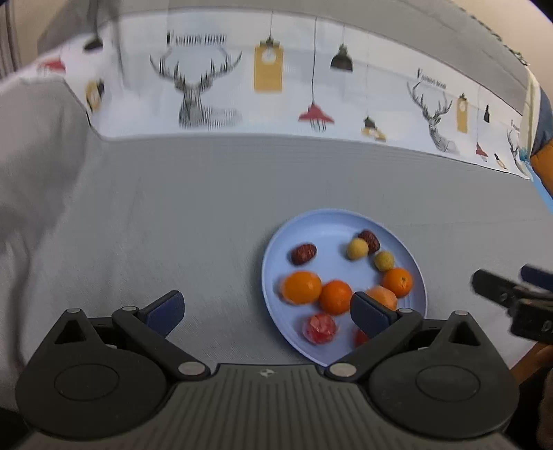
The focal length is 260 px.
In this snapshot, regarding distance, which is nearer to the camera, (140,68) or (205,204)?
(205,204)

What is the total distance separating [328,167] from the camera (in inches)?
16.54

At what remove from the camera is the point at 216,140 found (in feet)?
1.384

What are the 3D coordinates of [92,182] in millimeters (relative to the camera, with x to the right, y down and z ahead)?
(-271, -75, 324)

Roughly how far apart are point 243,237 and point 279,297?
0.295 ft

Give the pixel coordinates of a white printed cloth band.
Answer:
(277, 87)

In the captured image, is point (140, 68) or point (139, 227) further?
point (140, 68)

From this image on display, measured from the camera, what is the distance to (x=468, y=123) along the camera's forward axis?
0.588m

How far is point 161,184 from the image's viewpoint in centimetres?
34.4

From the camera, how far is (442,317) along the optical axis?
0.276m

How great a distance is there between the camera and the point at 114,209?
0.995 feet

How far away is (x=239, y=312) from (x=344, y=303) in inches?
4.22

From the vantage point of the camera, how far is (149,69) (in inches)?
16.47

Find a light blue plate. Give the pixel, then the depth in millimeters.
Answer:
(325, 225), 324 millimeters

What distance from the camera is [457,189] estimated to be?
0.460m

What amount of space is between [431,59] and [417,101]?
0.148 m

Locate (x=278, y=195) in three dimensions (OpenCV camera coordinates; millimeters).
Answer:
(14, -51, 364)

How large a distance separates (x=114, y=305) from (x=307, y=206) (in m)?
0.279

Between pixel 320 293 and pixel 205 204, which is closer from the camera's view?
pixel 320 293
